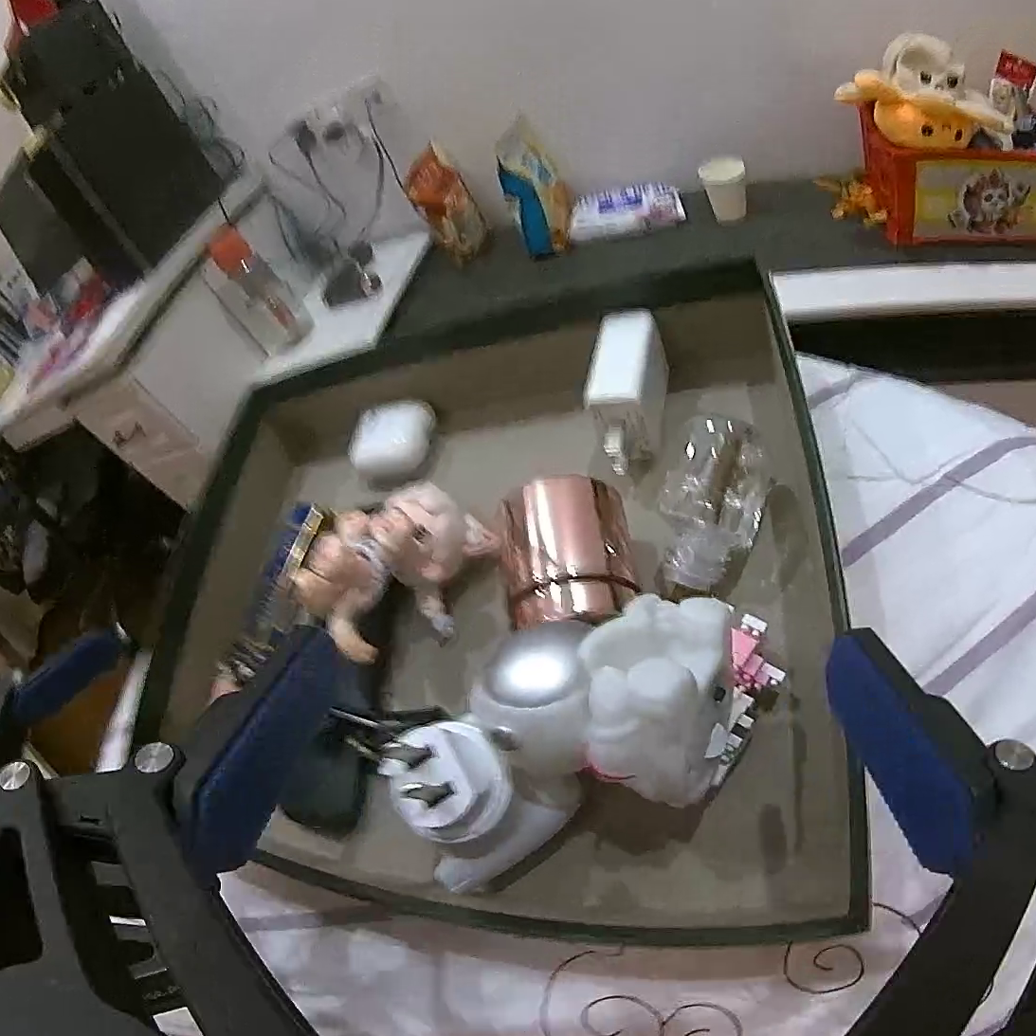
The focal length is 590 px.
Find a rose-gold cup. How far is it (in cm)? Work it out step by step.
Position in the image: (566, 560)
Edge pixels: (501, 560), (629, 541)
Apparent size = √((629 − 501)² + (560 − 541)²) = 129 px
Real size ≈ 4.3 cm
Depth = focal length × real size ÷ apparent size = 590 × 4.3 ÷ 129 = 19.7 cm
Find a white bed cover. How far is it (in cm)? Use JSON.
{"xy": [992, 555], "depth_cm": 17.2}
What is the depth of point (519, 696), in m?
0.138
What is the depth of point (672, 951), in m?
0.136
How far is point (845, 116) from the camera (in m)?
0.778
